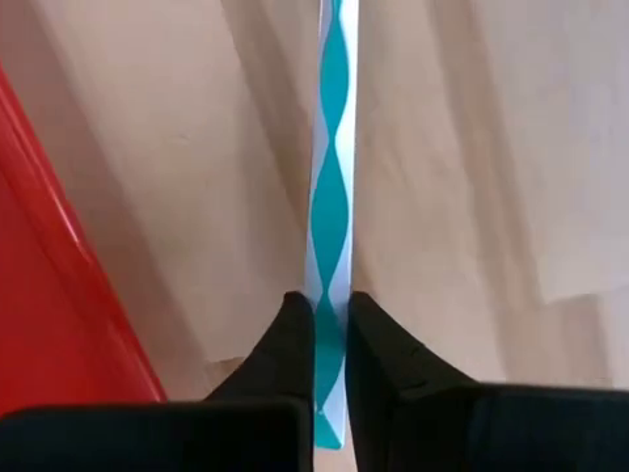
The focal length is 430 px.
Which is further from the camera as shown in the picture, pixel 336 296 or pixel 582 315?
pixel 582 315

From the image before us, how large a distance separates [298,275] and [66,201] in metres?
0.066

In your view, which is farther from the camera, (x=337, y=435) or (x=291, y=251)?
(x=291, y=251)

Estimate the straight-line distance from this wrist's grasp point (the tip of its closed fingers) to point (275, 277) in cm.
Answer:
1.6

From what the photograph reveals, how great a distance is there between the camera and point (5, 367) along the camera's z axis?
13.0 cm

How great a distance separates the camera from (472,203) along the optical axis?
10.6 cm

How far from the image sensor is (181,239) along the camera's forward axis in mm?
113

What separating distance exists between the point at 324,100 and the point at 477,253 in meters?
0.055

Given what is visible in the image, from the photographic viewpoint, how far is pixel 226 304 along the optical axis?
0.120m

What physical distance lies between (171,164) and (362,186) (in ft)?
0.159

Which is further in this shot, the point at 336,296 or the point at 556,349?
the point at 556,349

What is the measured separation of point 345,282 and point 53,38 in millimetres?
89

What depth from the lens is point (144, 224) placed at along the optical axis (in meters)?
0.112

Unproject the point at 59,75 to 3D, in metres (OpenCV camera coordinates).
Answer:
(-0.062, -0.039, 0.099)

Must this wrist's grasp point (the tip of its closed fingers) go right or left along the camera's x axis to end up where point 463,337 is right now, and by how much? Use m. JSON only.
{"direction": "right", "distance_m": 0.038}

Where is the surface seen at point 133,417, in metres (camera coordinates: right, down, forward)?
(-0.015, 0.015, 0.033)

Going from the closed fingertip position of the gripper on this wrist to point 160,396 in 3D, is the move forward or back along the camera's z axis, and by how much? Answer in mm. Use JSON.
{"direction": "forward", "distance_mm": 19}

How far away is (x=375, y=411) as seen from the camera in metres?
0.067

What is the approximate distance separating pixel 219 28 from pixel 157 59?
0.016m

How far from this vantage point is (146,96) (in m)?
0.100

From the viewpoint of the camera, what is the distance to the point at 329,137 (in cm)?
8.9

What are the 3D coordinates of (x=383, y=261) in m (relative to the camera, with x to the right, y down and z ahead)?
(0.018, 0.007, 0.112)

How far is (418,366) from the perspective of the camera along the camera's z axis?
6.7 cm

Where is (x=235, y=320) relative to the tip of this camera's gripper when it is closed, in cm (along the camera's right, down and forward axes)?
(-2.5, 0.5, 1.2)

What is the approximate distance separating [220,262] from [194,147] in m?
0.032
